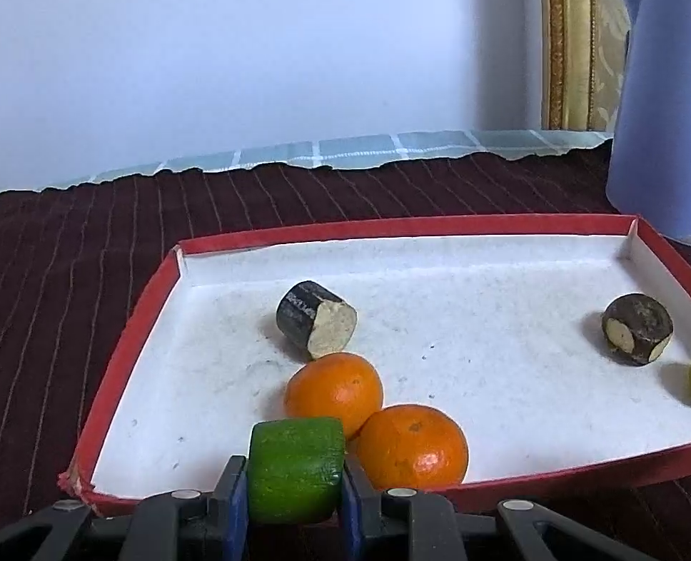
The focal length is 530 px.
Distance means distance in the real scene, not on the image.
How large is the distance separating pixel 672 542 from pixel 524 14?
0.76 metres

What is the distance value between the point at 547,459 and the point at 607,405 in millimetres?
49

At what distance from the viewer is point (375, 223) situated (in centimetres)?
33.0

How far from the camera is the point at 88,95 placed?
0.81 meters

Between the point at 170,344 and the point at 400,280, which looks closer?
the point at 170,344

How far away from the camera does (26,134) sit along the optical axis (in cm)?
83.9

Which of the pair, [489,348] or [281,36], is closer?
[489,348]

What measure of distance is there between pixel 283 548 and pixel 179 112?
2.597 ft

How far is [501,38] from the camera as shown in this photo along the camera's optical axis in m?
0.75

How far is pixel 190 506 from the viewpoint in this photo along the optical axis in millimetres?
99

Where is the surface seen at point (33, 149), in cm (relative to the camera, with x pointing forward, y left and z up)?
(85.5, 57.0, 26.1)

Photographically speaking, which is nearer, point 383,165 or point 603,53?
point 383,165

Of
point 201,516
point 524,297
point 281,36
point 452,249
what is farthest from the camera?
point 281,36

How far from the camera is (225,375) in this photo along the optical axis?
0.888 feet

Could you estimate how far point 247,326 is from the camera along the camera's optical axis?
303 millimetres

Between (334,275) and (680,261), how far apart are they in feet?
0.73

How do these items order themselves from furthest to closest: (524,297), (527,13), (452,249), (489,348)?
(527,13), (452,249), (524,297), (489,348)

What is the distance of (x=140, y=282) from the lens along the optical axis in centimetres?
35.9

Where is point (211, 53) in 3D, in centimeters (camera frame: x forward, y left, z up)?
(77.8, 20.2, 36.4)

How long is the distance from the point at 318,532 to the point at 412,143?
18.60 inches

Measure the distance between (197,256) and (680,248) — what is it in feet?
1.20

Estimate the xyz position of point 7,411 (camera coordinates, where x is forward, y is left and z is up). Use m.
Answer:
(0.252, 0.190, -0.070)

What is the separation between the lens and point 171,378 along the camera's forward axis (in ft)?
0.88
